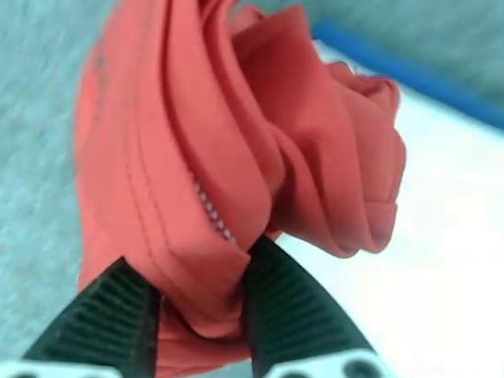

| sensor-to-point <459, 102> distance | 8.9 inches |
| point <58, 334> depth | 3.3 inches |
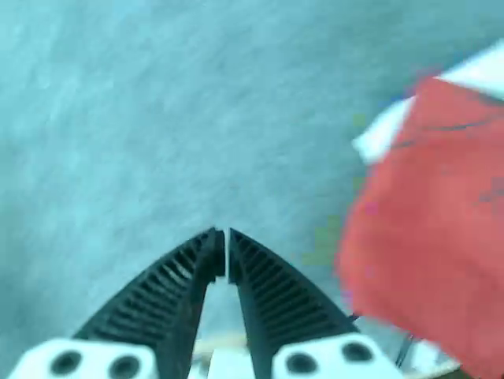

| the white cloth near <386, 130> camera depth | 10.1 inches |
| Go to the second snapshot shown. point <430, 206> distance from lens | 9.8 inches |
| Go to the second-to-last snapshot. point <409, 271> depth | 9.5 inches |
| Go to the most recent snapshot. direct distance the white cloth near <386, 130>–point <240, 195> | 4.5 inches |
